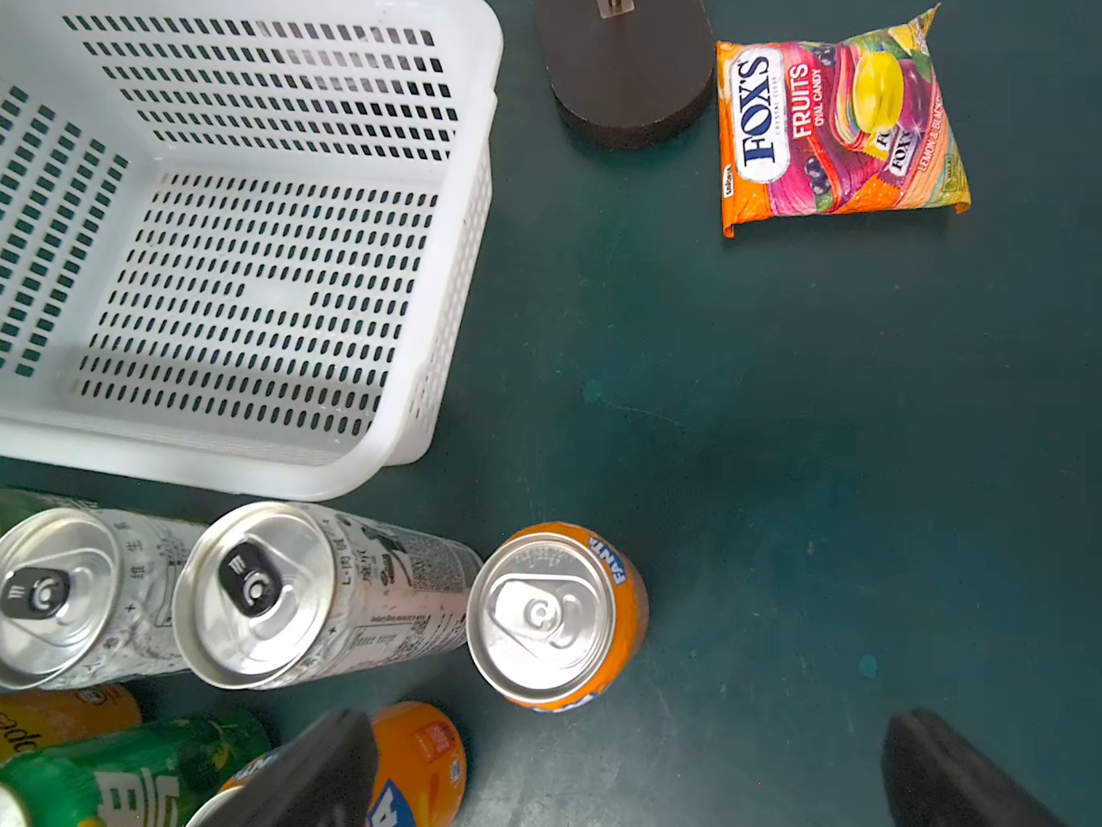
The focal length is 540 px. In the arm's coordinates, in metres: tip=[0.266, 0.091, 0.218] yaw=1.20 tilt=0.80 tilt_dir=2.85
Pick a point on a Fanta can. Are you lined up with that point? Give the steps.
Fanta can: pixel (555, 614)
Spot straight below the gripper: (649, 675)
Gap right in the image ≈ -0.032 m
Gap up in the image ≈ 0.025 m
Image right, in the arm's axes = (cos(yaw), sin(yaw)) = (cos(1.20), sin(1.20)) = (0.362, 0.932)
Image up, in the arm's axes = (-sin(yaw), cos(yaw)) = (-0.932, 0.362)
Move = gap right × image right + gap up × image up = -0.032 × (0.362, 0.932) + 0.025 × (-0.932, 0.362) = (-0.035, -0.021) m
New position = tip + move = (0.266, 0.091) + (-0.035, -0.021) = (0.231, 0.070) m
Length of the move = √((-0.035)² + (-0.021)²) = 0.041 m
Lined up (within 0.02 m)? 0.041 ≥ 0.02, so no
